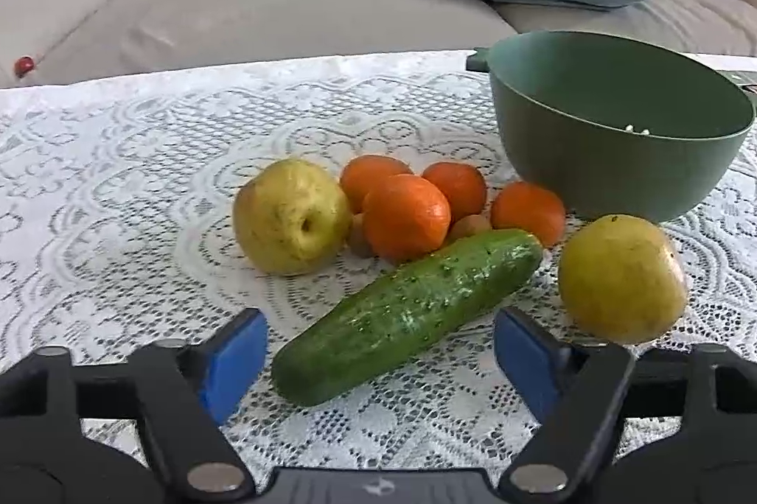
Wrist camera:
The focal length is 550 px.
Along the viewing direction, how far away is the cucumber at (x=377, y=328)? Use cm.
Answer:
23.2
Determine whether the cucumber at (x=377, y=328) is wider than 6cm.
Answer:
No
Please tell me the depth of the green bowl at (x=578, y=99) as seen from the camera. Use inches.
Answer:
17.6
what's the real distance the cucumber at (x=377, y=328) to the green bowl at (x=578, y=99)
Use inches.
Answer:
12.1
